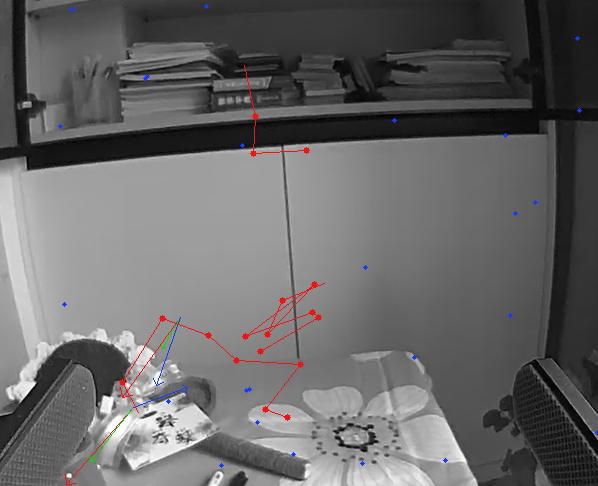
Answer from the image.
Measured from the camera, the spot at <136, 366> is 62.6 centimetres away.
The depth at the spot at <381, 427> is 55.1 centimetres.
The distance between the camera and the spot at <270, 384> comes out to 66.8 centimetres.
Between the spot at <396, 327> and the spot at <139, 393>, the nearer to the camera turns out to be the spot at <139, 393>.
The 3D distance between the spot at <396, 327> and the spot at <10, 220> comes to 77.7 centimetres.
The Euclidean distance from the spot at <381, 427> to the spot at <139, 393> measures 28.6 centimetres.
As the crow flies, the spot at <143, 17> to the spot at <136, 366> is 79.7 centimetres.
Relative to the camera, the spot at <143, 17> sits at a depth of 102.2 centimetres.
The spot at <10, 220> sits 84.9 centimetres from the camera.
